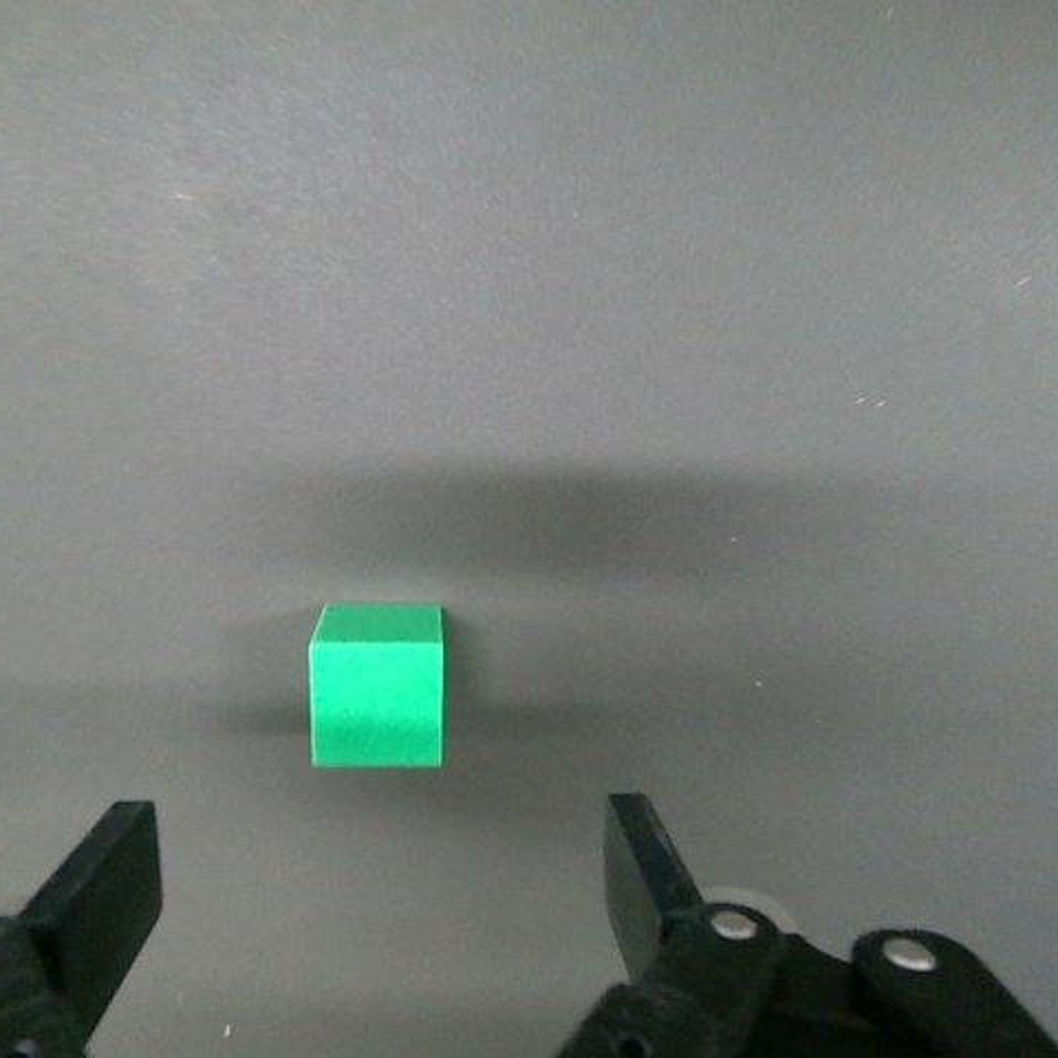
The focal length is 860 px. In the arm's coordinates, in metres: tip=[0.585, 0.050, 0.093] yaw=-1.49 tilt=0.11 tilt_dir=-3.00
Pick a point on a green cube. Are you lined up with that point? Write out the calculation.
Green cube: at (375, 651)
Spot straight below the gripper: (396, 739)
Gap right in the picture ≈ -0.004 m
Gap up in the picture ≈ 0.024 m
Picture right, in the arm's axes = (cos(yaw), sin(yaw)) = (cos(-1.49), sin(-1.49)) = (0.081, -0.997)
Picture up, in the arm's axes = (-sin(yaw), cos(yaw)) = (0.997, 0.081)
Move = gap right · picture right + gap up · picture up = -0.004 · (0.081, -0.997) + 0.024 · (0.997, 0.081) = (0.024, 0.006) m
Goal = tip + move = (0.585, 0.050) + (0.024, 0.006) = (0.609, 0.056) m
Distance to move = √(0.024² + 0.006²) = 0.025 m
Lined up (within 0.02 m)? 0.025 ≥ 0.02, so no
